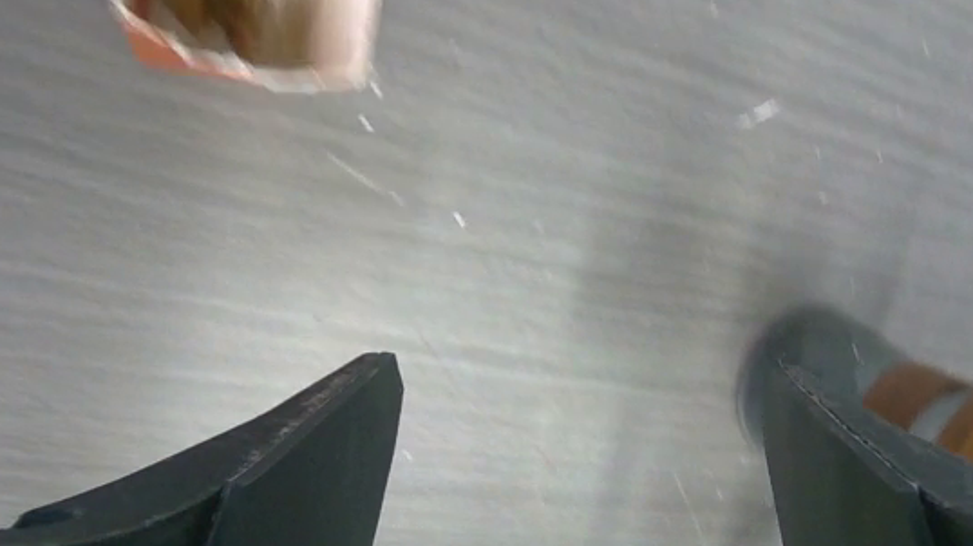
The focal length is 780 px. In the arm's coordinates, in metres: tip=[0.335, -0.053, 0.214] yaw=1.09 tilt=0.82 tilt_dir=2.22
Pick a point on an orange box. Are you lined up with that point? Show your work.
Orange box: at (169, 51)
Where the gripper would land if lowered vertically: (383, 258)
Gap right in the image: about -0.070 m
Gap up in the image: about 0.066 m
Image right, in the arm's axes = (cos(yaw), sin(yaw)) = (cos(1.09), sin(1.09)) = (0.462, 0.887)
Image up, in the arm's axes = (-sin(yaw), cos(yaw)) = (-0.887, 0.462)
Move = gap right * image right + gap up * image up = -0.070 * (0.462, 0.887) + 0.066 * (-0.887, 0.462) = (-0.091, -0.032) m
New position = tip + move = (0.335, -0.053) + (-0.091, -0.032) = (0.244, -0.085) m
Distance to move = sqrt((-0.091)^2 + (-0.032)^2) = 0.096 m
Lined up (within 0.02 m)? 0.096 >= 0.02, so no
